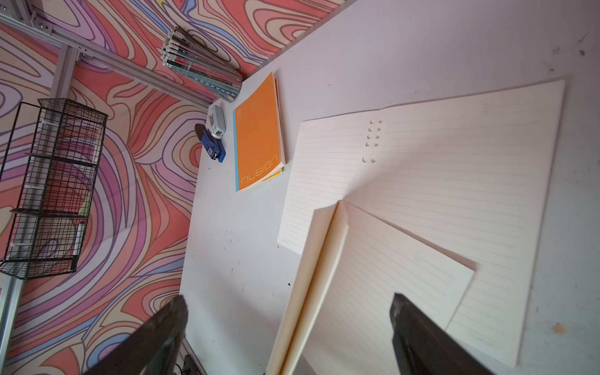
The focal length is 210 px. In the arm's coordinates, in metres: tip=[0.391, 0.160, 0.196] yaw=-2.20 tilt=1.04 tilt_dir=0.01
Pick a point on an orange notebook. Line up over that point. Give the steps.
Orange notebook: pixel (257, 124)
Going straight down, the gripper lands at: (417, 280)
Offset right in the picture ≈ -0.267 m
Offset up in the picture ≈ 0.283 m
Picture right, in the arm's axes = (cos(yaw), sin(yaw)) = (cos(-2.20), sin(-2.20)) = (-0.589, -0.808)
Picture up, in the arm's axes = (-sin(yaw), cos(yaw)) = (0.808, -0.589)
Move = offset right × picture right + offset up × picture up = -0.267 × (-0.589, -0.808) + 0.283 × (0.808, -0.589) = (0.386, 0.049) m
Goal = tip + move = (0.391, 0.160) + (0.386, 0.049) = (0.777, 0.209) m
Length of the move = √(0.386² + 0.049²) = 0.389 m
Lined up to begin with (within 0.02 m)? 0.389 ≥ 0.02, so no
